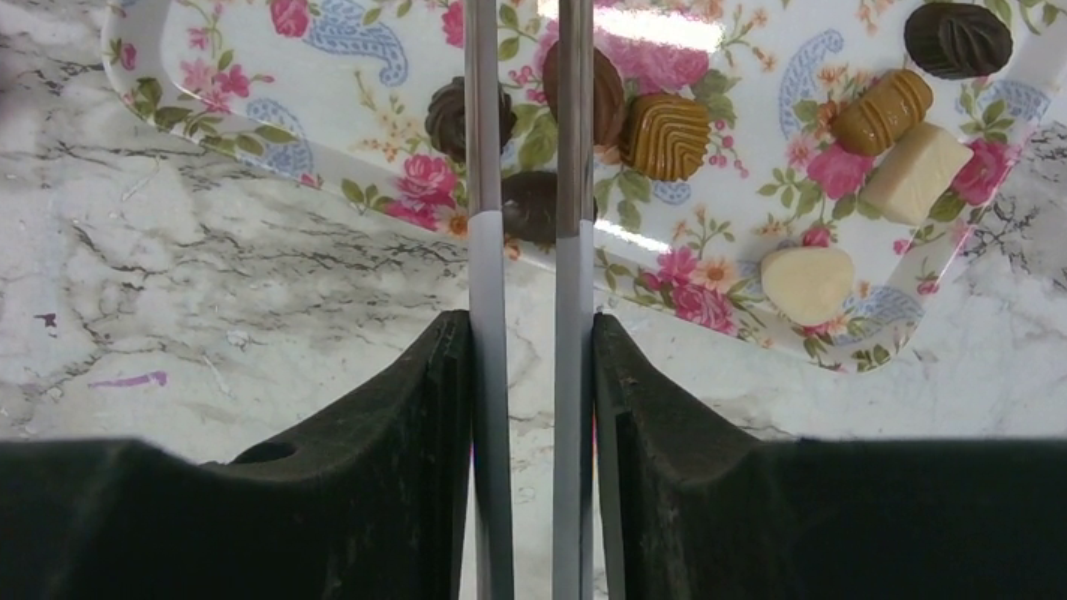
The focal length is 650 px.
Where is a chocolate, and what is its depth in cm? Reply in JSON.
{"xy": [956, 33], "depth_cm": 21.9}
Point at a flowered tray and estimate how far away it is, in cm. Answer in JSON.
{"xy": [285, 30], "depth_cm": 20.2}
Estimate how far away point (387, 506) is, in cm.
6.3
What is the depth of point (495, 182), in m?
0.13
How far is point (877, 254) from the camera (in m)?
0.26
